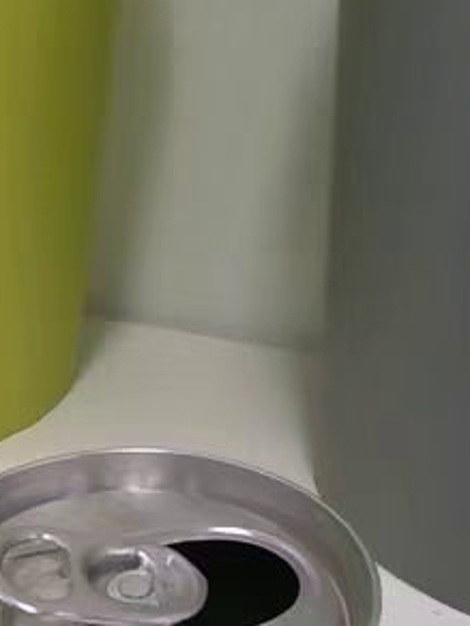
How much farther the surface at x=284, y=273 is than the surface at x=7, y=88 from the camera: 0.155m.
The depth gap between the surface at x=423, y=380 and the farther surface at x=95, y=56 is 0.052m.
The real-world distance between the surface at x=237, y=273 and the surface at x=423, y=380 is approximately 0.190m.
Of the surface at x=348, y=337 and the surface at x=383, y=86, the camera is closer to the surface at x=383, y=86.
From the look of it, the surface at x=237, y=273 is 0.421m from the camera.
